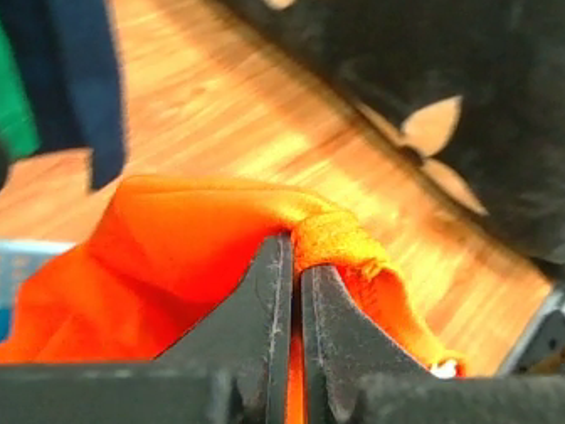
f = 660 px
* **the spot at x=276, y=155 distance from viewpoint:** 0.61 m
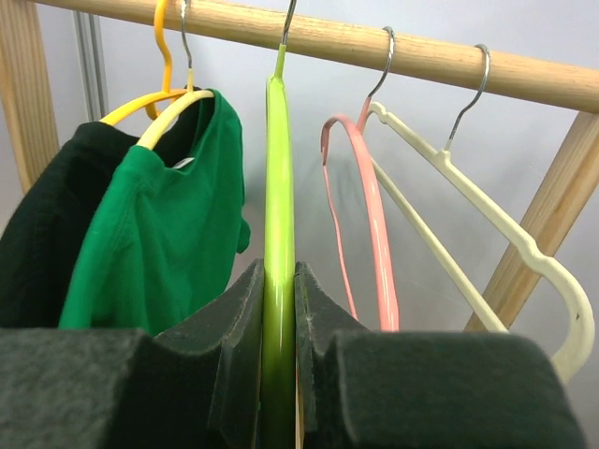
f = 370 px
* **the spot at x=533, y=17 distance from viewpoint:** 0.38 m
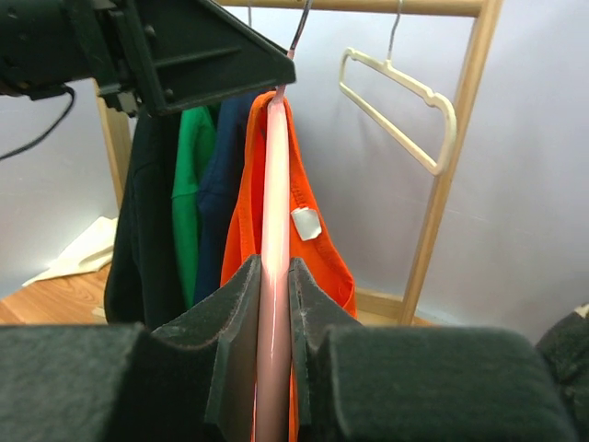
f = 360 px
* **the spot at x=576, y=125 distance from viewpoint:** 0.51 m
